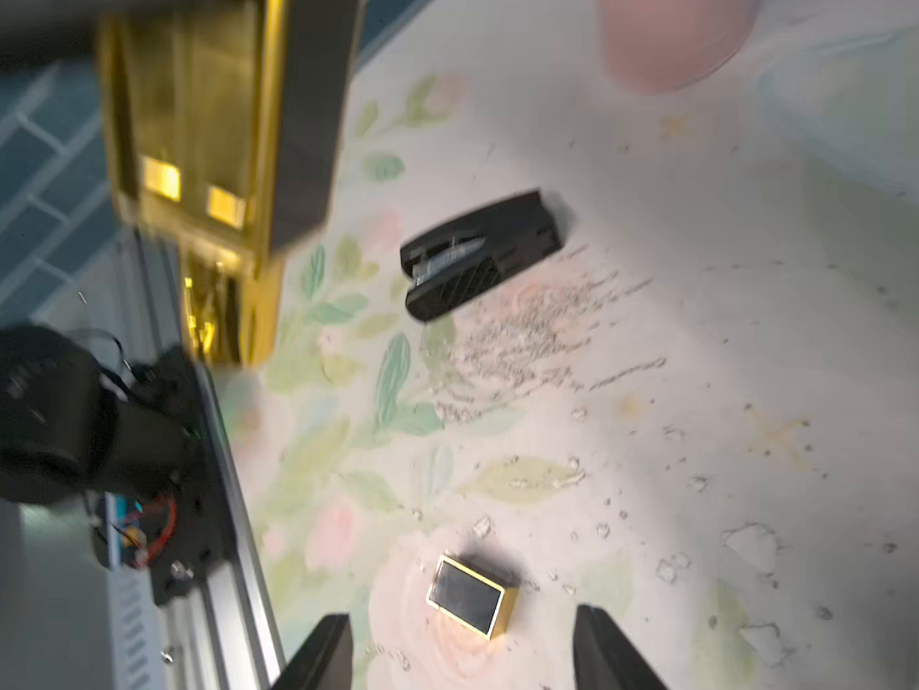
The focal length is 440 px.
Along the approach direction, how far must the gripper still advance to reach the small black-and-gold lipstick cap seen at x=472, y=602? 8.3 centimeters
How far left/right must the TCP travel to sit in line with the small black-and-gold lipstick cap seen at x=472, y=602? right by 0.9 centimeters
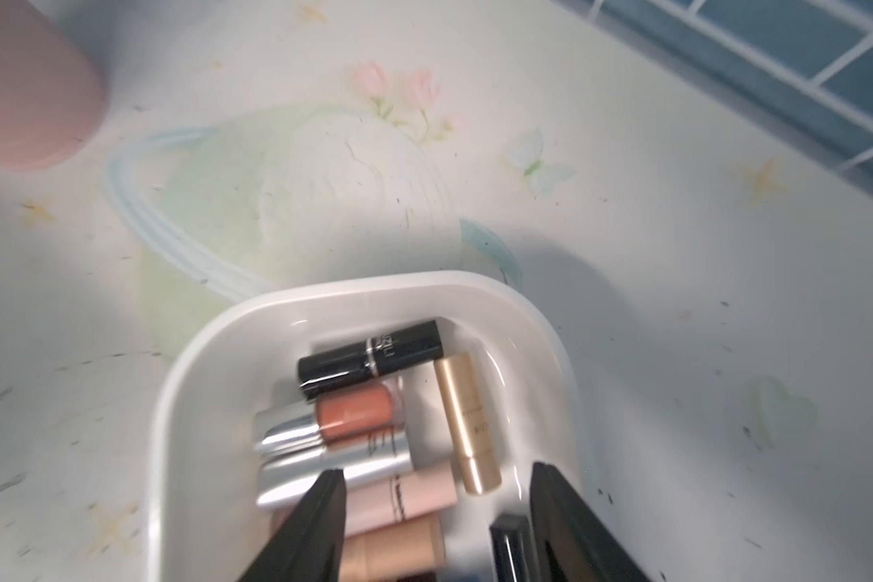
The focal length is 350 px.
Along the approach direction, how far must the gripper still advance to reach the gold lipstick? 7.2 centimeters
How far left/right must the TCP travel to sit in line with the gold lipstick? right by 1.9 centimeters
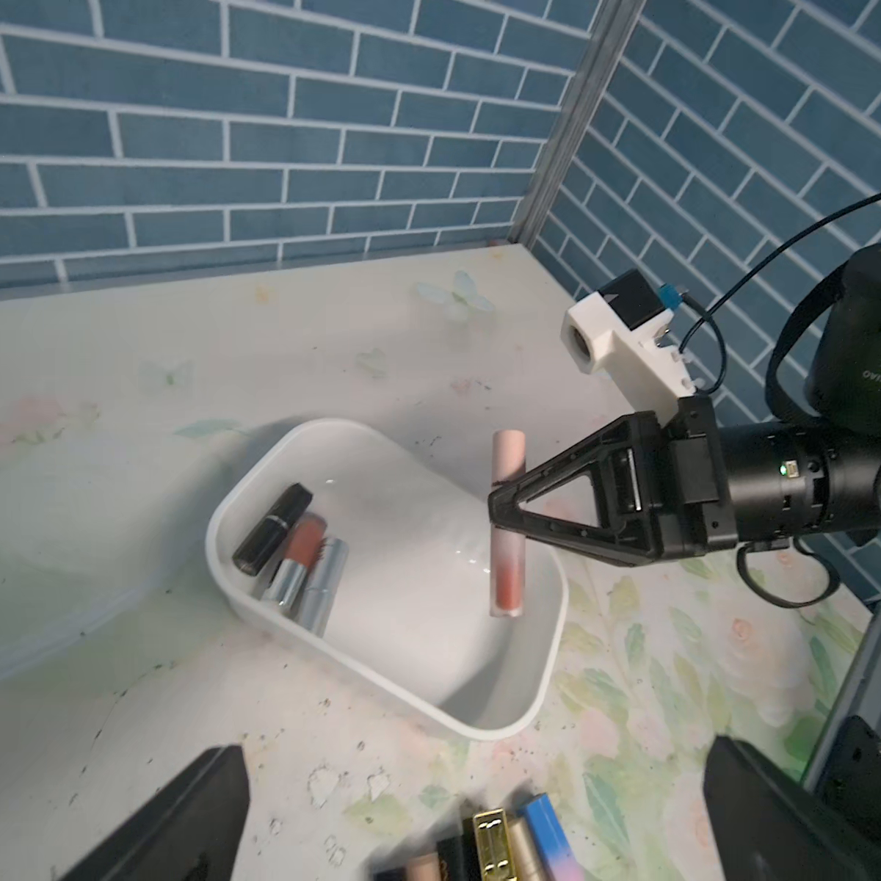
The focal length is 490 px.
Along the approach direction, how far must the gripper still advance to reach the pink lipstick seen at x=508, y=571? 13.9 centimeters
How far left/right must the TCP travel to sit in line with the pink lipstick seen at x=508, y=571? right by 1.7 centimeters
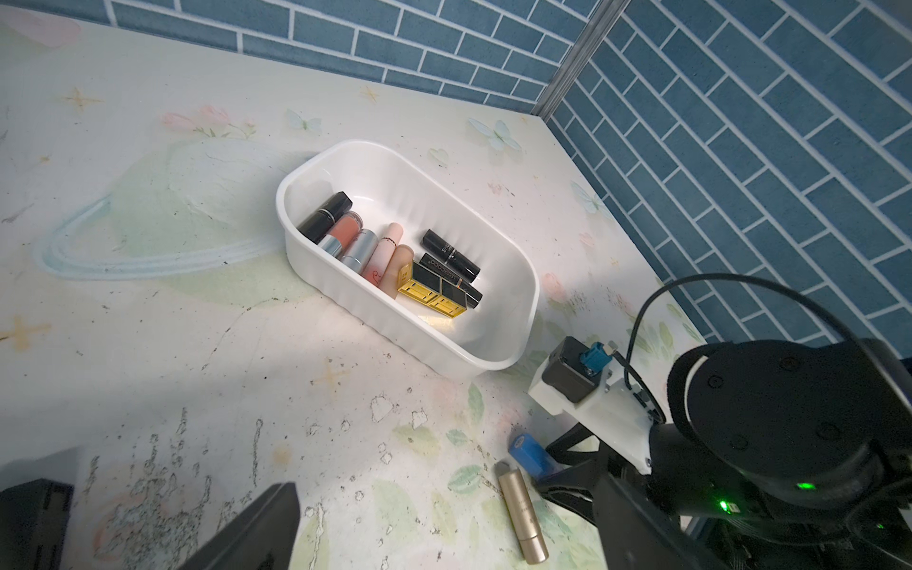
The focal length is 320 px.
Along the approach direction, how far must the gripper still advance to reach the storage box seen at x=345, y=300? 19.3 centimeters
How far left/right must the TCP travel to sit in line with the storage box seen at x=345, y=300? left by 8.9 centimeters
